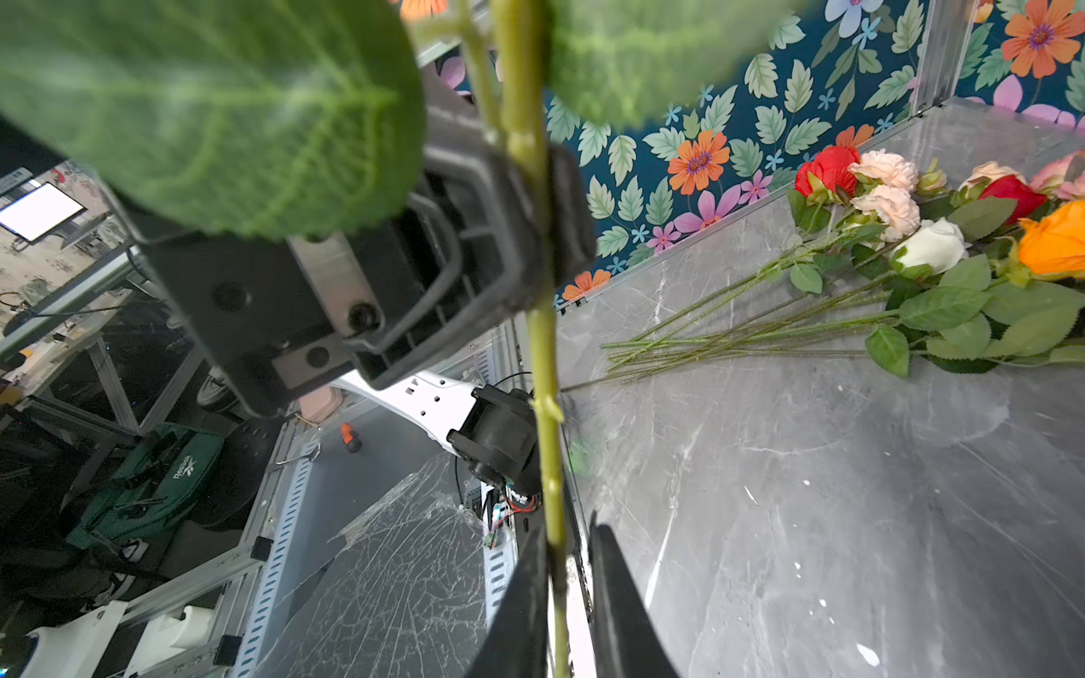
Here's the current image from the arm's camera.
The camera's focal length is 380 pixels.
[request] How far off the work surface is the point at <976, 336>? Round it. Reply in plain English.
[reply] It's 0.05 meters up.
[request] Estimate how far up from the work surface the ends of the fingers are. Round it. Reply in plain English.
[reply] The drop is 0.33 meters.
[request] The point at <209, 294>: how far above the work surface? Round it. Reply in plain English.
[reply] Its height is 0.40 meters.
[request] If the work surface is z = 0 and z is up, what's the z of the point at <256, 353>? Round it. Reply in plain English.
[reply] It's 0.38 meters up.
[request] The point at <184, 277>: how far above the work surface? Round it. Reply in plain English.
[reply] Its height is 0.40 meters.
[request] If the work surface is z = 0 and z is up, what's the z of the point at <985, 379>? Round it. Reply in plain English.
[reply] Its height is 0.00 meters.
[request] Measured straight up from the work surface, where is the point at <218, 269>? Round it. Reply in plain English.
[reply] Its height is 0.40 meters.
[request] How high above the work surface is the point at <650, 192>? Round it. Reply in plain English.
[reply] It's 0.07 meters up.
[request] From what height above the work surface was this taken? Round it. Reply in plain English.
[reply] It's 0.42 meters up.
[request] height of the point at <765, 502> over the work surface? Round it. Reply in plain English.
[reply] Its height is 0.00 meters.
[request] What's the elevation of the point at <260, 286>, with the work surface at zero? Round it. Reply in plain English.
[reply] It's 0.39 meters up.
